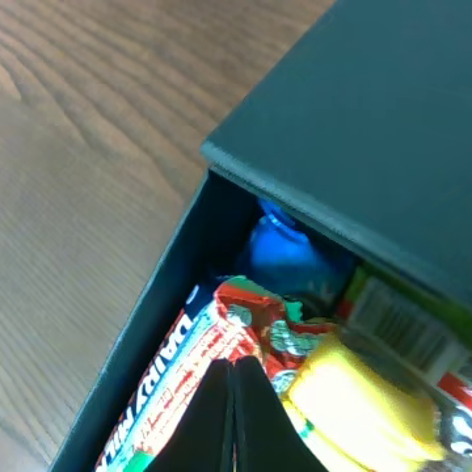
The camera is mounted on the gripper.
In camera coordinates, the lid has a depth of 12.2 cm.
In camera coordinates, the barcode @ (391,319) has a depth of 15.6 cm.
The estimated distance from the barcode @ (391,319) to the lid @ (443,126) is 7.1 cm.
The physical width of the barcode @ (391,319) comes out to 1.8 cm.
